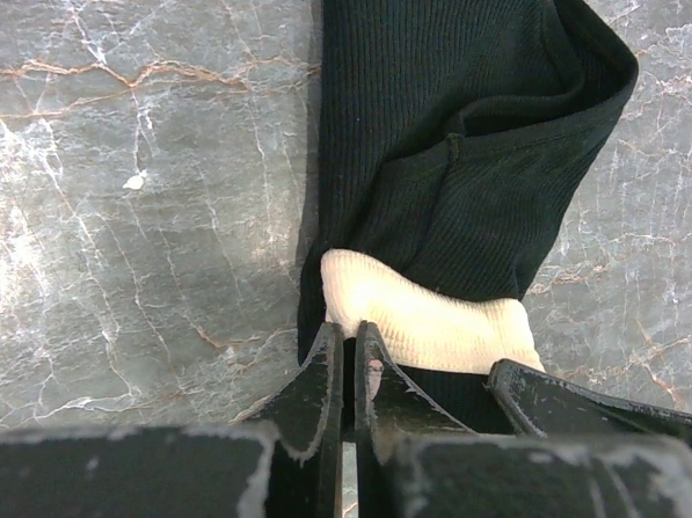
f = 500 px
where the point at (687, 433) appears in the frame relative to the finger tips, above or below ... below
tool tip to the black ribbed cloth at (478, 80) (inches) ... 3.7
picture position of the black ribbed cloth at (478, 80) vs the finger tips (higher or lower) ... higher
